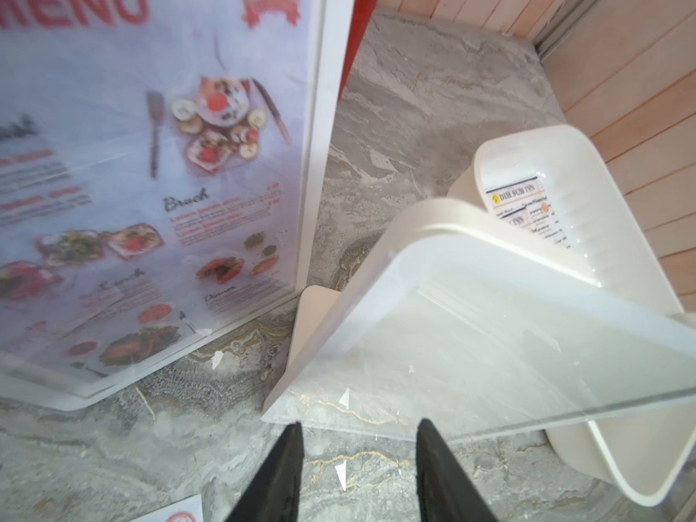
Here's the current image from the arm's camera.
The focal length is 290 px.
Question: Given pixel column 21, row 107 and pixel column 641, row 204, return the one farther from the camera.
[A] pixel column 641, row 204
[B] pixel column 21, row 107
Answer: A

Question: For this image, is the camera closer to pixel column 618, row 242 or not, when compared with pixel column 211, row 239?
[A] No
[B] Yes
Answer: A

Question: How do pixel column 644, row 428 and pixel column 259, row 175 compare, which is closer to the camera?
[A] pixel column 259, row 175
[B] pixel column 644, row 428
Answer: A

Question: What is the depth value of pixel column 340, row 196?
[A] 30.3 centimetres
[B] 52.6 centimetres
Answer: A

